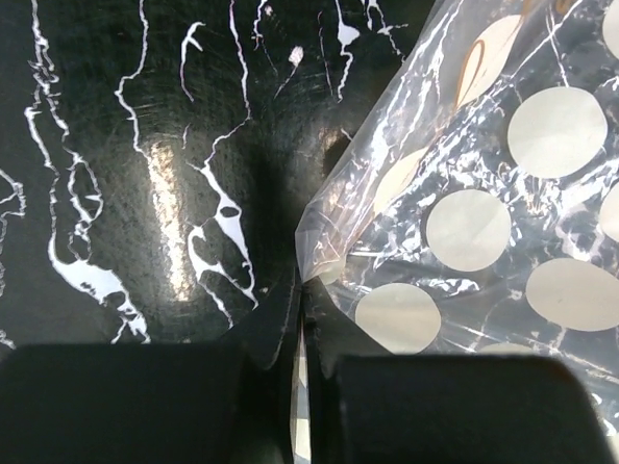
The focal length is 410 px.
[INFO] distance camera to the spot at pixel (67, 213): 0.159 m
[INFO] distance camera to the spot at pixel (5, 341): 0.169 m
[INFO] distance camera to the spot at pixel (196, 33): 0.147 m
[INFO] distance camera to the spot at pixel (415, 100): 0.159 m
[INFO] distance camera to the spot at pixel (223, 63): 0.151 m
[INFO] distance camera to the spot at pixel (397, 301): 0.180 m
